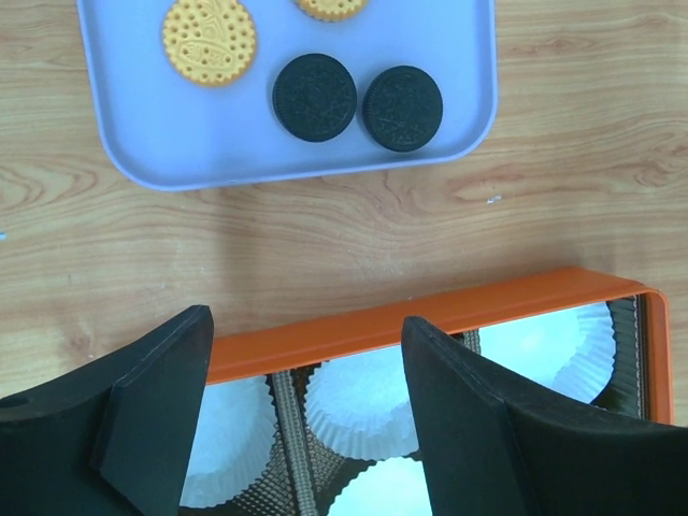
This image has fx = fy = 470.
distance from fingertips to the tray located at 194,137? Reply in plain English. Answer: 15.2 centimeters away.
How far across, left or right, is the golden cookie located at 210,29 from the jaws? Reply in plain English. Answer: Just about 5.2 centimeters left.
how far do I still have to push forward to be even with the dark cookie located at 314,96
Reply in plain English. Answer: I'd say 14.8 centimeters.
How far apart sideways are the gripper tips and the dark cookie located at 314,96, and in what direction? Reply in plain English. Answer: Roughly 0.3 centimeters right for the dark cookie located at 314,96.
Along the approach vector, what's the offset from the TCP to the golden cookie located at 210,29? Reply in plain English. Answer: 16.4 centimeters more.
